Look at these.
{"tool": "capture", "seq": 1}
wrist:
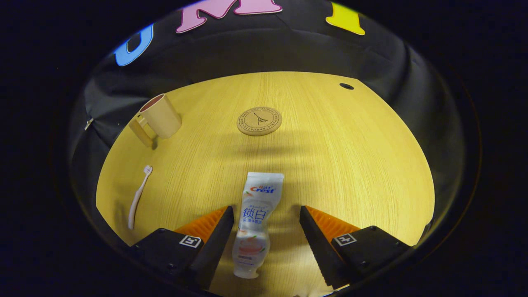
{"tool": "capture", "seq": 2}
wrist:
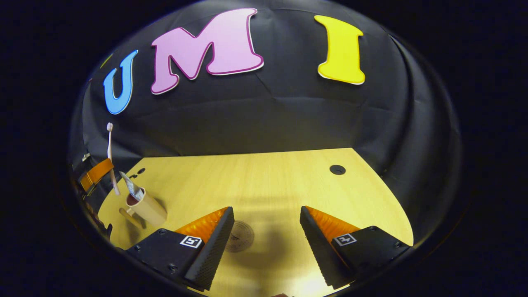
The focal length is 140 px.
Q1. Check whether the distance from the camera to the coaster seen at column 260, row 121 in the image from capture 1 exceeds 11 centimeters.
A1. Yes

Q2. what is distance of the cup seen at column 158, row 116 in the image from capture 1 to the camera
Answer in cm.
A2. 21.4

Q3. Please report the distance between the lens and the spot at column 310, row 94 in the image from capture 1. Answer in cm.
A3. 32.6

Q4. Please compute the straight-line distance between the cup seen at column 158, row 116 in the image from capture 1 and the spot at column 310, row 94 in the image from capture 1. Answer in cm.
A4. 39.0

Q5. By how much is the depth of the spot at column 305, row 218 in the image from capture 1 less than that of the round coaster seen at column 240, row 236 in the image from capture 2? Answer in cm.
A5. 9.7

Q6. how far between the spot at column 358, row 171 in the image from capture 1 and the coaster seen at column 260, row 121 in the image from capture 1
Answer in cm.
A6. 21.9

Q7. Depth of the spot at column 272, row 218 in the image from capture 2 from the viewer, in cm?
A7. 25.6

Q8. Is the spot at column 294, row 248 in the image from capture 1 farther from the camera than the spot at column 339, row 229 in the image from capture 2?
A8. Yes

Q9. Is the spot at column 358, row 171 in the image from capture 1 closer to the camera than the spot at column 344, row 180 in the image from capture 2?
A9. Yes

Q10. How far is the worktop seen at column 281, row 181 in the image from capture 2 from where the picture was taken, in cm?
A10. 35.8

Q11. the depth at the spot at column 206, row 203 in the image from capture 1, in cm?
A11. 17.0

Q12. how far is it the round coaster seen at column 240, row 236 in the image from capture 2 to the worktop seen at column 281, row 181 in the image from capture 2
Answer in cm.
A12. 19.9

